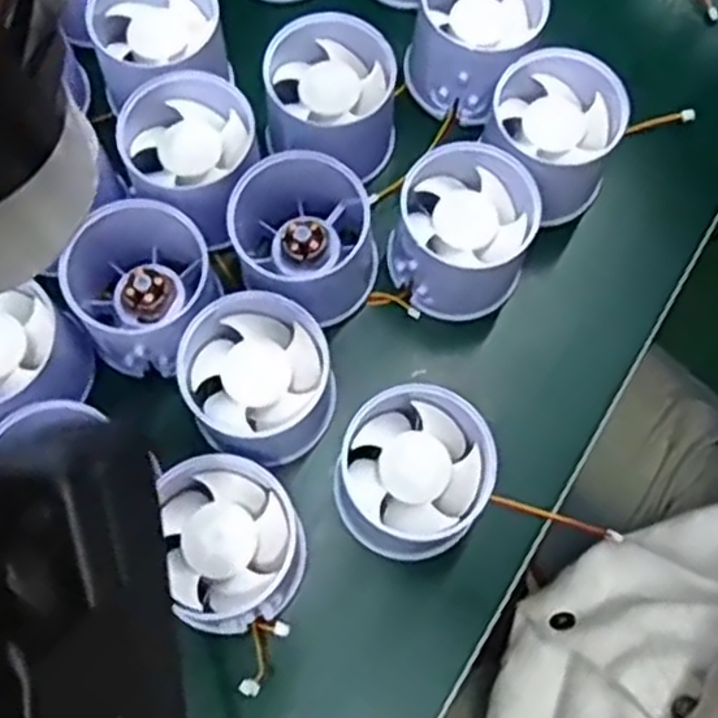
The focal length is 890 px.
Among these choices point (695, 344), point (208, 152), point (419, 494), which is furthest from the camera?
point (695, 344)

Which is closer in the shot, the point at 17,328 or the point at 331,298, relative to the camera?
the point at 17,328

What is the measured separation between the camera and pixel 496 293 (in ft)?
1.184

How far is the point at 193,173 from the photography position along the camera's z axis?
1.101ft

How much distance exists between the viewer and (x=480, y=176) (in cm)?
33.9

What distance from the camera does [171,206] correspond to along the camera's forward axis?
31.9 cm

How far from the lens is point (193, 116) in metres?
0.342

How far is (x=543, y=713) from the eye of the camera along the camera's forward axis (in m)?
0.428

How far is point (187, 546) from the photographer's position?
29.7cm

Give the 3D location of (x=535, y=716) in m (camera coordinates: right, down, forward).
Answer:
(0.083, 0.169, 0.430)

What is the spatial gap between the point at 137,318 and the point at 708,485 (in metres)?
0.351

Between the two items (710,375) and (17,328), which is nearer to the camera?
(17,328)

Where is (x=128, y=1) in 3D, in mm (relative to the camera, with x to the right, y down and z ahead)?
(-95, -147, 356)

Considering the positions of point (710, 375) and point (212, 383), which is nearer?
point (212, 383)

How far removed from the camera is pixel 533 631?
1.489 feet

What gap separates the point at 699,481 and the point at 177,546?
0.341 metres

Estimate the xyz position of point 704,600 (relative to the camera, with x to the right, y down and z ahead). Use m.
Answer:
(0.165, 0.115, 0.430)

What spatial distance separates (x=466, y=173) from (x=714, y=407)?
302 millimetres

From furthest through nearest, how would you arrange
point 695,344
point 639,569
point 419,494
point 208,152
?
1. point 695,344
2. point 639,569
3. point 208,152
4. point 419,494

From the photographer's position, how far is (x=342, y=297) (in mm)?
363

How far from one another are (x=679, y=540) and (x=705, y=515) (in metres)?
0.020

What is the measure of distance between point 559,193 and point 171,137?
15.4 cm

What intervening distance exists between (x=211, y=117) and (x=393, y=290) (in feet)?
0.329
